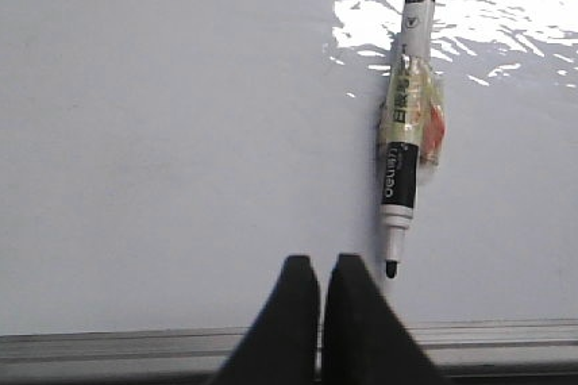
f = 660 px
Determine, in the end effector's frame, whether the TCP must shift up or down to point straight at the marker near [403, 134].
You'd move down.
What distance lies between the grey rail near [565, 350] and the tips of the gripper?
I'd put it at 8.4 inches.
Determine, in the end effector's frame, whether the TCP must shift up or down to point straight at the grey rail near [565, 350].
Go down.
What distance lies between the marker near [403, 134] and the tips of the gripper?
I'd put it at 7.3 inches.
